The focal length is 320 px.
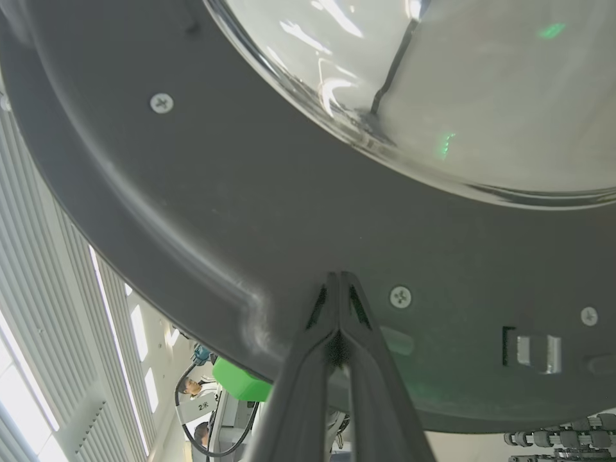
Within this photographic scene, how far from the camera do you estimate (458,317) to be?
104 millimetres

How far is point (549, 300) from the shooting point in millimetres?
106

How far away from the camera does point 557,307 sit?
0.105 m

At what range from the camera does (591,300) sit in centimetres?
10.6

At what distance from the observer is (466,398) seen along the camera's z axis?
98 millimetres

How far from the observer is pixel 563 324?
10.4 cm

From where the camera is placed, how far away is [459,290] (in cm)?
10.7

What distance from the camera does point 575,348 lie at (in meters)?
0.103
